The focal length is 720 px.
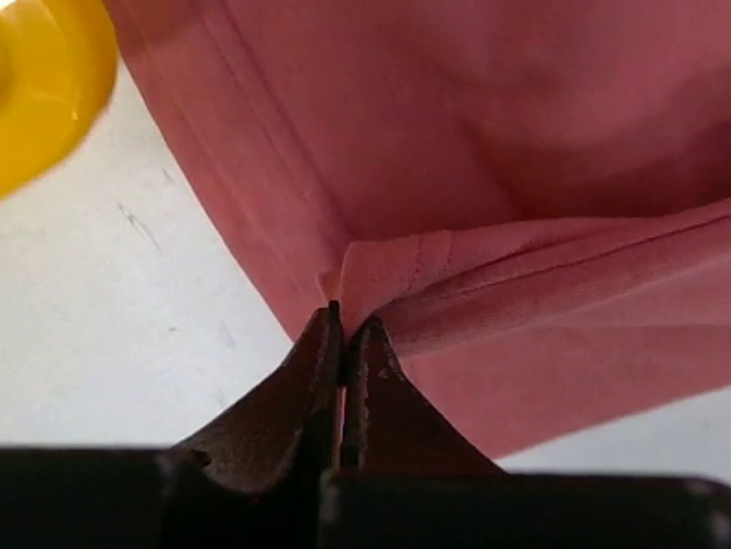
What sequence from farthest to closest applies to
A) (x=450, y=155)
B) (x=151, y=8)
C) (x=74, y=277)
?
(x=74, y=277) > (x=450, y=155) > (x=151, y=8)

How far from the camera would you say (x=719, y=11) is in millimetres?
157

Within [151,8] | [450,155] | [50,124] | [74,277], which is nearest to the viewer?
[50,124]

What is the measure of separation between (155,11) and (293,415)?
0.330 ft

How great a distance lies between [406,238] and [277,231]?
33 mm

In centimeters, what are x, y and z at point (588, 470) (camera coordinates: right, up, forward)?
(7.6, -6.7, 24.8)

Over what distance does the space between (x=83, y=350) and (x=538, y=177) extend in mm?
136

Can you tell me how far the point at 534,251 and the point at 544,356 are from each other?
0.044 meters

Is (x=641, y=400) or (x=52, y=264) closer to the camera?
(x=52, y=264)

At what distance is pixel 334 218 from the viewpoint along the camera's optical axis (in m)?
0.179

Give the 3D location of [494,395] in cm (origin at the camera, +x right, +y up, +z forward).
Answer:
(3.9, -3.7, 22.1)

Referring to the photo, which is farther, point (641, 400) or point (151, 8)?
point (641, 400)

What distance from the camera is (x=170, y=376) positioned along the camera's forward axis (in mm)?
216

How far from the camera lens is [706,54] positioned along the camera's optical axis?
163mm

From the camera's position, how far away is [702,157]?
0.176 meters

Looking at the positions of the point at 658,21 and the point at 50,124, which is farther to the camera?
the point at 658,21

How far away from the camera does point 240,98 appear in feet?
0.532

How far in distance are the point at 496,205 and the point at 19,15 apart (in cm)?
12.0

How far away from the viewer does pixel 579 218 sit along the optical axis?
18.1 cm

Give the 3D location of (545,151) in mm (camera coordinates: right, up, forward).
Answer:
(44, 30, 175)

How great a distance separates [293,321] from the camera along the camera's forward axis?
0.664ft

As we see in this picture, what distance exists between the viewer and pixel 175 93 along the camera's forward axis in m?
0.162

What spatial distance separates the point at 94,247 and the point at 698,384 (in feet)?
0.597
